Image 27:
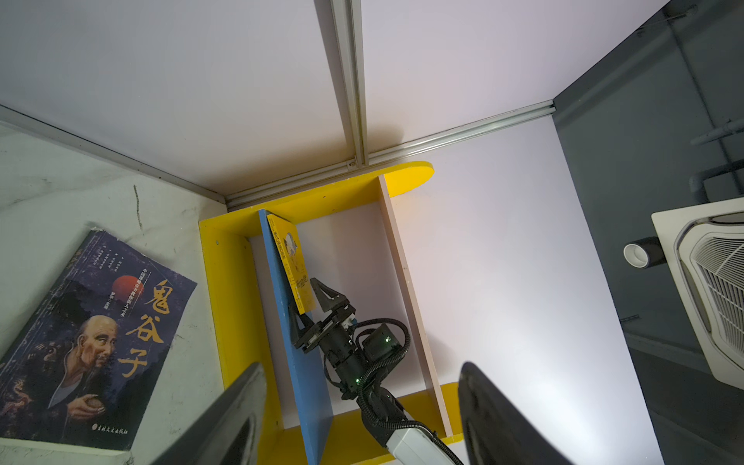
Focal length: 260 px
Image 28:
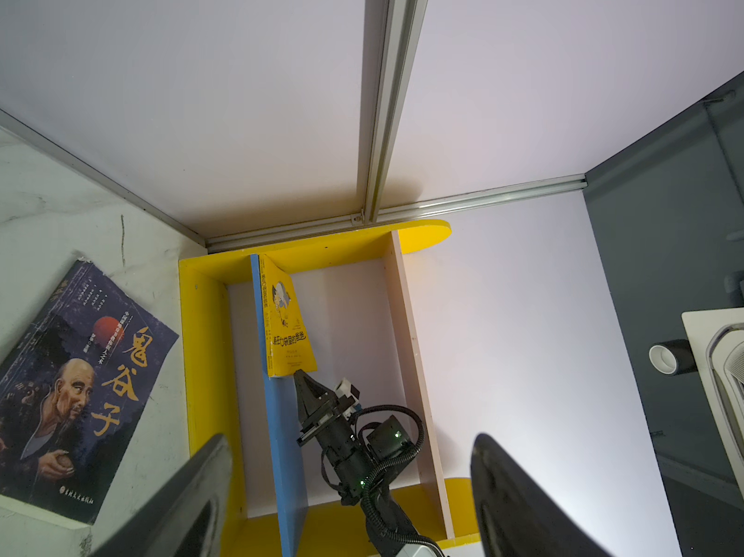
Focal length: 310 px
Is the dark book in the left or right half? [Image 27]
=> left
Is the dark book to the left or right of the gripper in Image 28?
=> left
